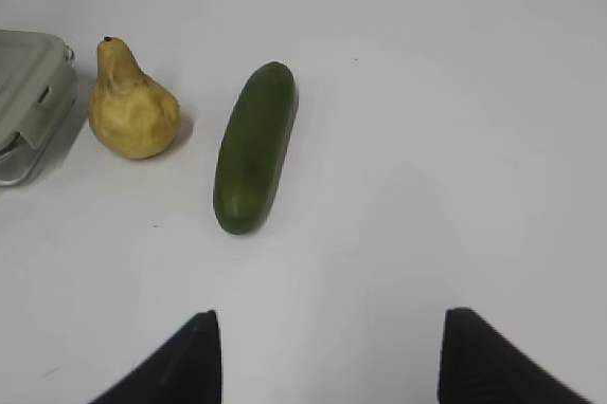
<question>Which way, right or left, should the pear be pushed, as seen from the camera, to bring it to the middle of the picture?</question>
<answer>Right</answer>
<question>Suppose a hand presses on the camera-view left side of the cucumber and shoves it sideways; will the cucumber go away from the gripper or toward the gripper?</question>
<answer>Toward the gripper</answer>
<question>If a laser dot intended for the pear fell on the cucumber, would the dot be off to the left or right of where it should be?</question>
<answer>Right</answer>
